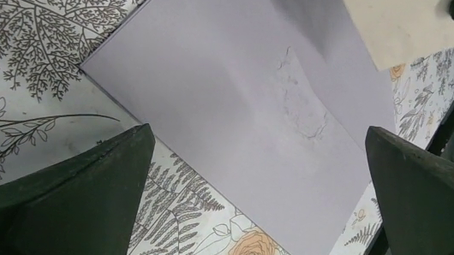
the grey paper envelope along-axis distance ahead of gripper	0.05m
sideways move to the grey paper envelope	0.01m left
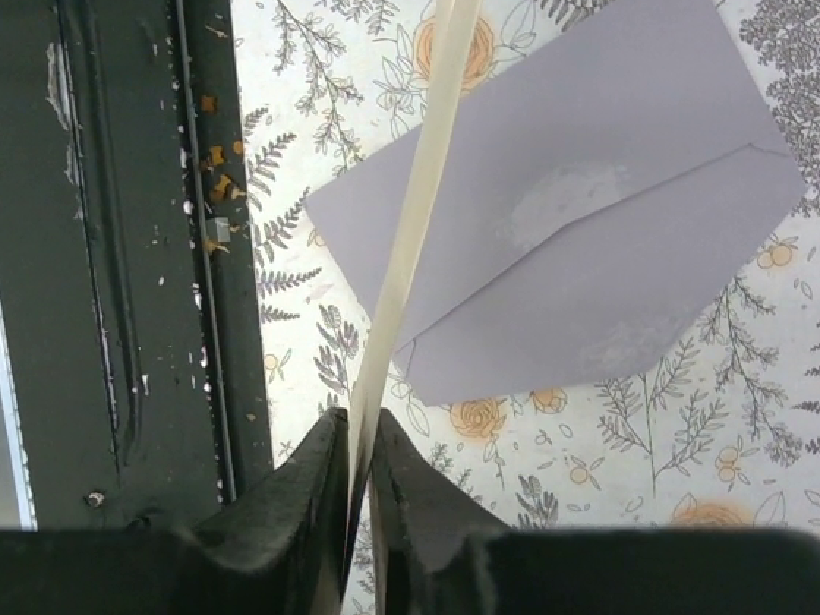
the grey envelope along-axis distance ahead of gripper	0.18m
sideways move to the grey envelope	0.13m right
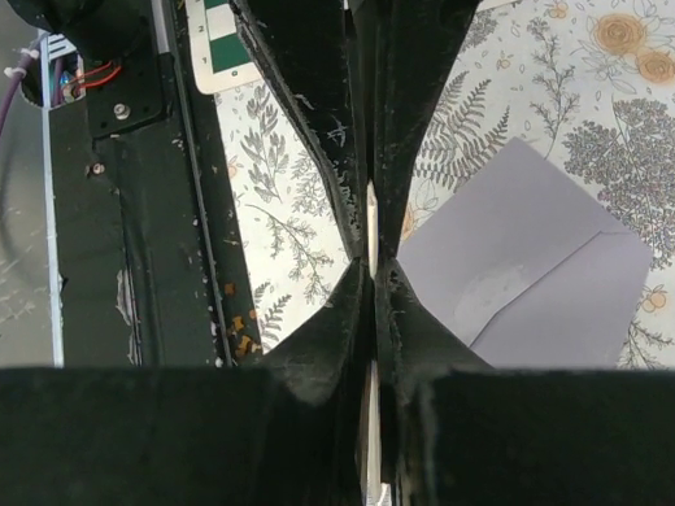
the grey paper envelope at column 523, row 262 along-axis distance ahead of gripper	0.14m
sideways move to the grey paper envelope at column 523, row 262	0.10m right
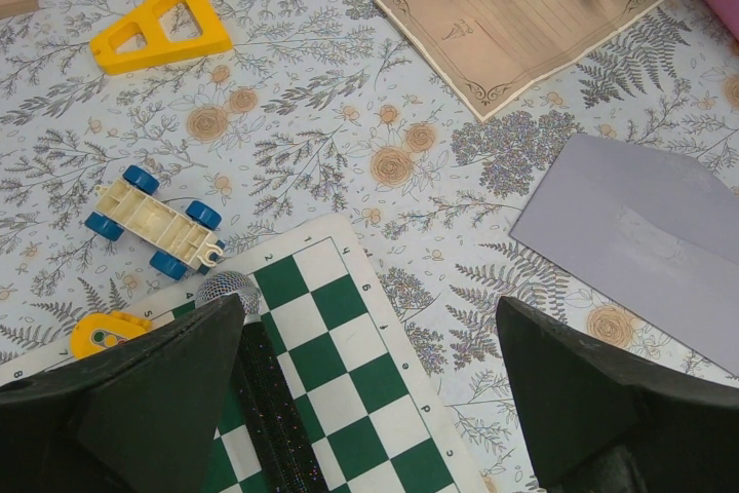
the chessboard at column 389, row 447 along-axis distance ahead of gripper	0.02m
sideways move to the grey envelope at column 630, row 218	0.24m right
